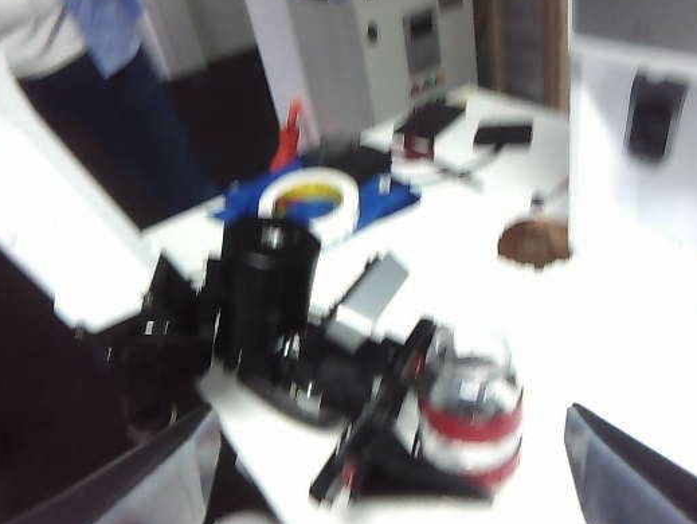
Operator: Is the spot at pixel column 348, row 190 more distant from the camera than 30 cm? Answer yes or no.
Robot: yes
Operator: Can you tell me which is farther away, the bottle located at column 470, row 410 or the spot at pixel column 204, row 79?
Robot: the spot at pixel column 204, row 79
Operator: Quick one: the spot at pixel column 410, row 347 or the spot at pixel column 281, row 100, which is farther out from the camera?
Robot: the spot at pixel column 281, row 100
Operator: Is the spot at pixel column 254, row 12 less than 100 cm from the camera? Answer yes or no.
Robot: no
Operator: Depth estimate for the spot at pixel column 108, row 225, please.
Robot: 40.3 cm
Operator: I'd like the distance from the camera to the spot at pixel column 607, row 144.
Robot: 51.8 cm
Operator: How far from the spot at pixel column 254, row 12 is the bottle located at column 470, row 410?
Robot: 239.4 cm
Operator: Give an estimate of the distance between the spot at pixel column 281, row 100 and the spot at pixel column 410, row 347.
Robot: 236.2 cm
